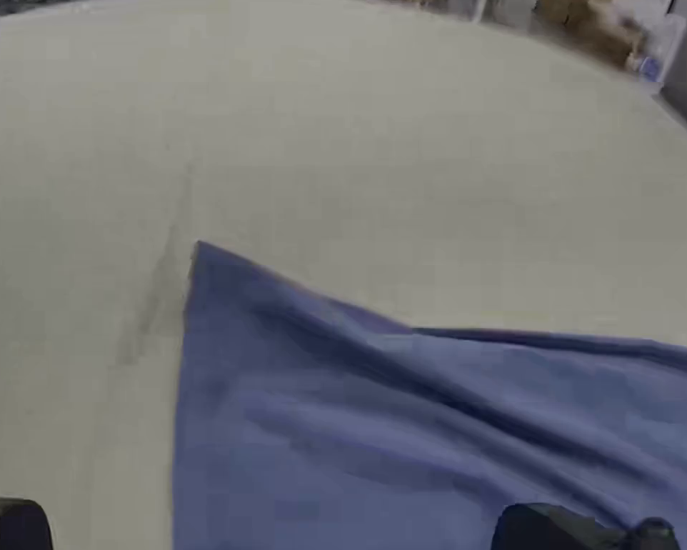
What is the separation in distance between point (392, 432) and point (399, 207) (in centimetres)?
15.5

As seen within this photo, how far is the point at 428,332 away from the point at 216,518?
0.446 ft

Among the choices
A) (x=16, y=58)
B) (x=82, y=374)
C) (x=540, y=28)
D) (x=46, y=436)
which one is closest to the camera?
(x=46, y=436)

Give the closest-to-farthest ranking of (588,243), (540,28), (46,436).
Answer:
(46,436) < (588,243) < (540,28)

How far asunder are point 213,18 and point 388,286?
0.53 metres

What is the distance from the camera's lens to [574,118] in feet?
1.46

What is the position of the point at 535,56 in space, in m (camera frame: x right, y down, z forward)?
(0.339, -0.373, 0.593)

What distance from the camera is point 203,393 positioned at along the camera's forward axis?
0.535 feet

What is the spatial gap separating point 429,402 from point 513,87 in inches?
17.68

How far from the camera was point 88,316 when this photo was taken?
18.4 cm

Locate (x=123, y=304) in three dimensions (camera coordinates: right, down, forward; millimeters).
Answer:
(-116, 14, 193)

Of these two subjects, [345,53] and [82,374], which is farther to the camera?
[345,53]

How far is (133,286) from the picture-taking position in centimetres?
20.2

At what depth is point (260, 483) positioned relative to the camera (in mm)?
144

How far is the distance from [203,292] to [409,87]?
33.0cm

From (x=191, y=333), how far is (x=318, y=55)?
384 millimetres

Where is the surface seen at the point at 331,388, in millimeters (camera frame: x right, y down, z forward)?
(-5, 50, 175)

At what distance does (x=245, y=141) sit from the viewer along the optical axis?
0.984ft

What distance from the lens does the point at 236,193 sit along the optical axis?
0.851 ft

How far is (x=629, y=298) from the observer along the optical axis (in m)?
0.26

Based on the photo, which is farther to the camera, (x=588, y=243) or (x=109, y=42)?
(x=109, y=42)

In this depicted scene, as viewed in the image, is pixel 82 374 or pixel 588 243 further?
pixel 588 243

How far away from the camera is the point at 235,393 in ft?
0.54
